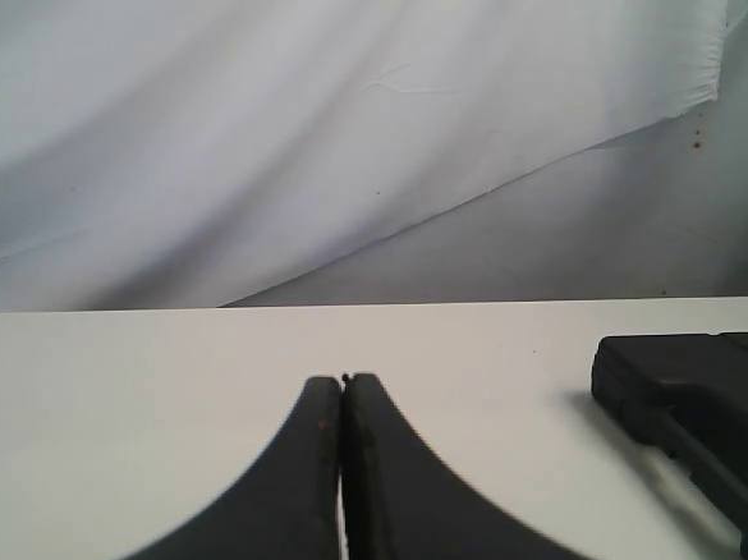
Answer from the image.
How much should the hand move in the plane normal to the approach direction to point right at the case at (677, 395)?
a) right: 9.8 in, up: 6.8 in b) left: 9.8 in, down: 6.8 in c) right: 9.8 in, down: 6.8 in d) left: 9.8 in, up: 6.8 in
c)
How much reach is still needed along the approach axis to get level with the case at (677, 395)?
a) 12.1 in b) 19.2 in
a)
